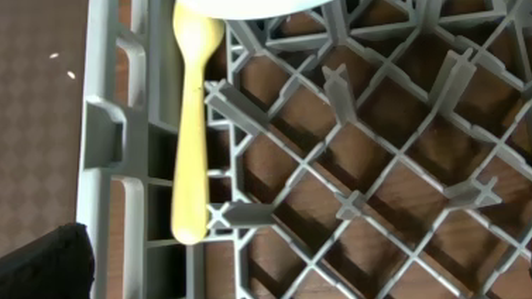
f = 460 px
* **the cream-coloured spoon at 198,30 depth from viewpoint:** 274 millimeters
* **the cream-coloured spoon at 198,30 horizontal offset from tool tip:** 68 millimeters to the left
